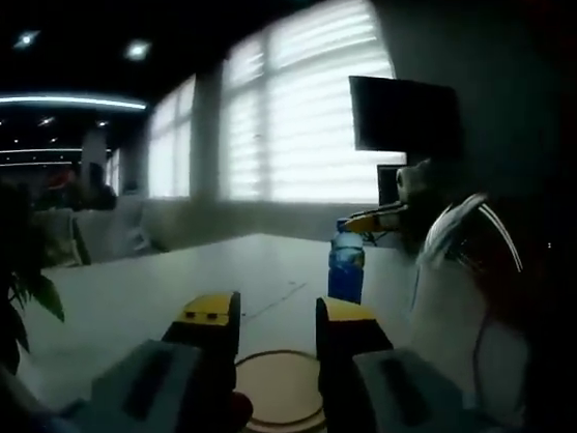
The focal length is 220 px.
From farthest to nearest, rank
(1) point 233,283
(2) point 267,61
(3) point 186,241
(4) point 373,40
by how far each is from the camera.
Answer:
(3) point 186,241
(2) point 267,61
(4) point 373,40
(1) point 233,283

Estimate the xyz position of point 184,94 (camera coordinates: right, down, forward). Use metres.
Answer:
(-1.421, -1.651, 2.423)

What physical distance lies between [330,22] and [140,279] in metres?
2.071

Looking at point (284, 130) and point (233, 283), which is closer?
point (233, 283)

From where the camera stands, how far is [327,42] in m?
1.285

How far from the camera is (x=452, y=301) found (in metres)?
0.406

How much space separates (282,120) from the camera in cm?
164.6

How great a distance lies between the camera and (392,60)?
1.045m

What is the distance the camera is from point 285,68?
1.542 m

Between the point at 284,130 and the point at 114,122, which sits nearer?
the point at 284,130

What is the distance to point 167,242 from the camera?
123.06 inches

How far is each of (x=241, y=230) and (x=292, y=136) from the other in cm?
100.5

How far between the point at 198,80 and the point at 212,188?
1461mm

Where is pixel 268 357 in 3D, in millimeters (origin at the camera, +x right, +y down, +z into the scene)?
(-32, 241, 316)

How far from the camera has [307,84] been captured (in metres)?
1.464

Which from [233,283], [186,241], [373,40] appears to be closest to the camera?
[233,283]

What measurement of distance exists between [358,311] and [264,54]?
2.198 meters

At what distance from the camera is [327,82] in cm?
136.7

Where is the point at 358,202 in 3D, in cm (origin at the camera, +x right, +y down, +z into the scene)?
(46.6, -9.0, 140.0)

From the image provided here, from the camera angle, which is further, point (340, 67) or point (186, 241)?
point (186, 241)

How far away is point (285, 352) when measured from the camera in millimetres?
332

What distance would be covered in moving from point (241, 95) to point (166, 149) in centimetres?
170.5

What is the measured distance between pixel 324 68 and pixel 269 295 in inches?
61.65
